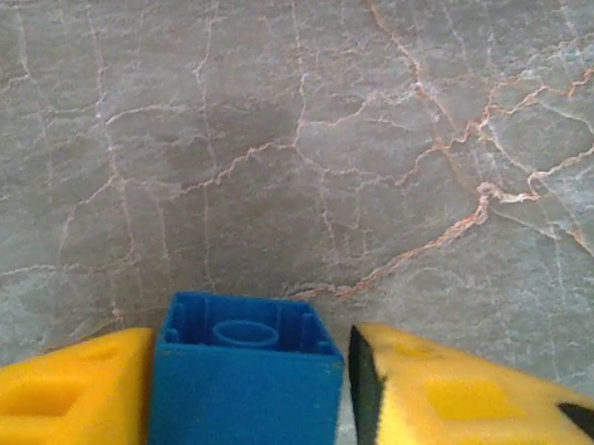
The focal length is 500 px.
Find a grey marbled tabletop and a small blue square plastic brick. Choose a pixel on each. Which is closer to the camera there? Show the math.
Grey marbled tabletop: pixel (249, 92), depth: about 11.2 cm
Small blue square plastic brick: pixel (243, 400), depth: about 7.7 cm
Depths: 7.7 < 11.2
Answer: small blue square plastic brick
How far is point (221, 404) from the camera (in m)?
0.077
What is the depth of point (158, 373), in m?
0.077
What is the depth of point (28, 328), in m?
0.111
